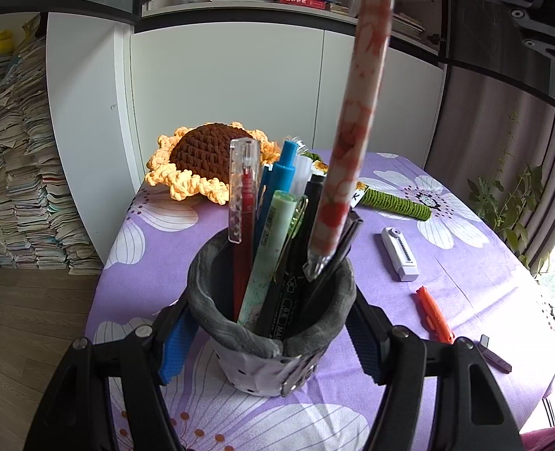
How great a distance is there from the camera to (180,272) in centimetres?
21.7

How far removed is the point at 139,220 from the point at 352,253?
264 millimetres

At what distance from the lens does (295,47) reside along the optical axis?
0.514m

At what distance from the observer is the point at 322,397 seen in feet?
0.436

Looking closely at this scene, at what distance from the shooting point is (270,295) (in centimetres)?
10.5

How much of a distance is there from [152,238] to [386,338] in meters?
0.258

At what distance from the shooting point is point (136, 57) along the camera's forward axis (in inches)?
16.67

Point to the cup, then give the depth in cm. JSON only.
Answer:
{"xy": [274, 342], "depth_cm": 7.8}

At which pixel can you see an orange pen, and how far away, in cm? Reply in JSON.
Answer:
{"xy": [433, 311], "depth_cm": 17.9}

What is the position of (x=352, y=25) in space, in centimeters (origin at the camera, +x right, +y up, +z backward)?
(23.0, 60.3, -50.2)

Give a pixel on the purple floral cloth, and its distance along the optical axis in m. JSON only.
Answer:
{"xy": [468, 280], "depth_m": 0.220}

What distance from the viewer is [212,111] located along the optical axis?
582mm

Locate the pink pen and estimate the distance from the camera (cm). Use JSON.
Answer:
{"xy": [356, 124], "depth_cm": 5.9}

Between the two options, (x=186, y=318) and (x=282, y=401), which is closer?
(x=186, y=318)

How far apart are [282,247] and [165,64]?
0.631 metres

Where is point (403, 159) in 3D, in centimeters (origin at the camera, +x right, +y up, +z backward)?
(31.7, 16.6, -52.6)

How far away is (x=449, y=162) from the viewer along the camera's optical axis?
770 millimetres

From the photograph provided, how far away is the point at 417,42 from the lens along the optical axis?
0.544 meters

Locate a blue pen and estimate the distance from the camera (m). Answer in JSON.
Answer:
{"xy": [282, 175], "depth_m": 0.097}

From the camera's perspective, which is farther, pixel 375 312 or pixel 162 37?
pixel 162 37

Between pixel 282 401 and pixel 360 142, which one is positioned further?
pixel 282 401

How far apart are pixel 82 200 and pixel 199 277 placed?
0.741 m

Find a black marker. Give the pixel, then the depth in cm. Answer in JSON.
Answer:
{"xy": [293, 280], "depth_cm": 10.4}
